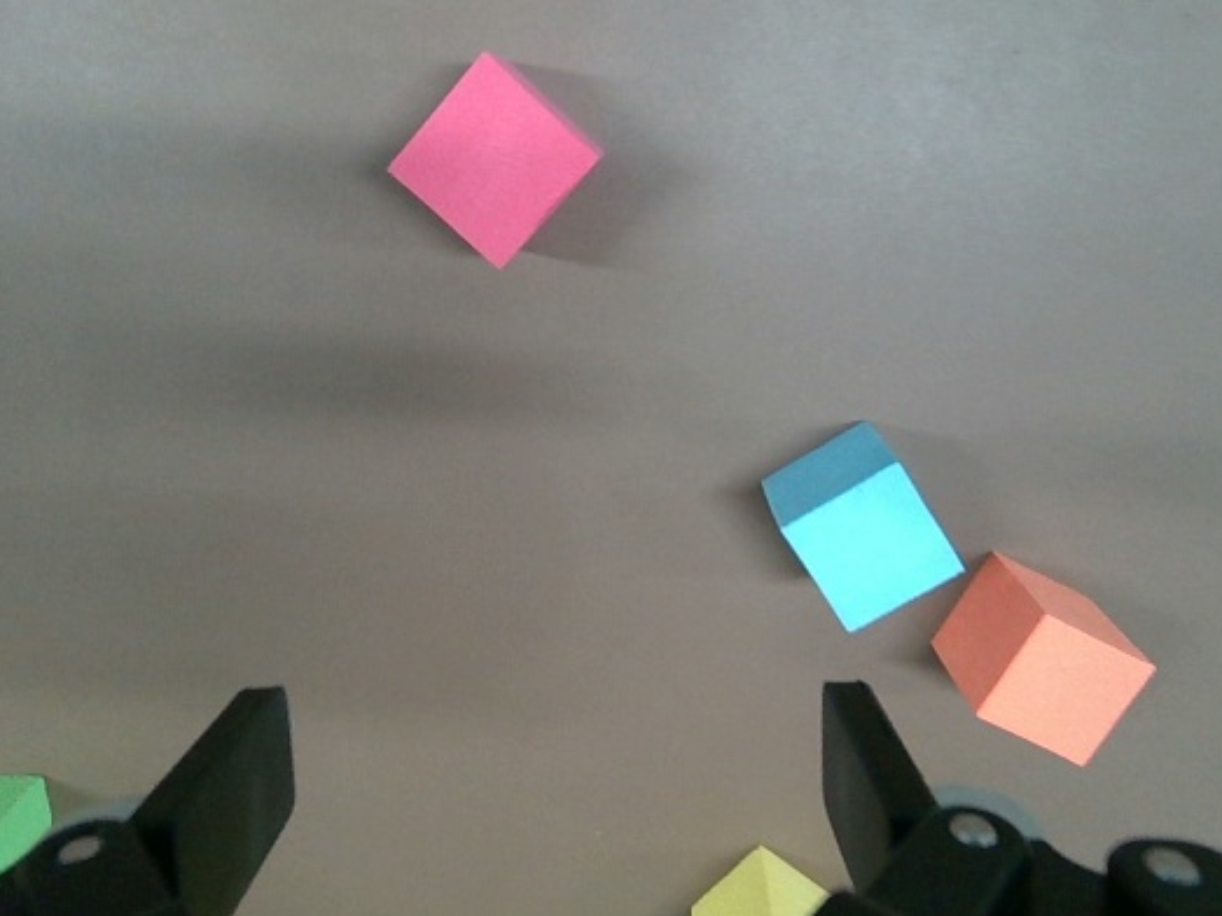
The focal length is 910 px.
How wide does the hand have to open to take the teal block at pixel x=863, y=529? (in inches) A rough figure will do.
around 2 in
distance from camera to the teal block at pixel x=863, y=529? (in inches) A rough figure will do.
around 15 in
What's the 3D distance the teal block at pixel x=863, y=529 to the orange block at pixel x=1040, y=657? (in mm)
around 102 mm
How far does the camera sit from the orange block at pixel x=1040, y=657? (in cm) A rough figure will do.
around 40 cm
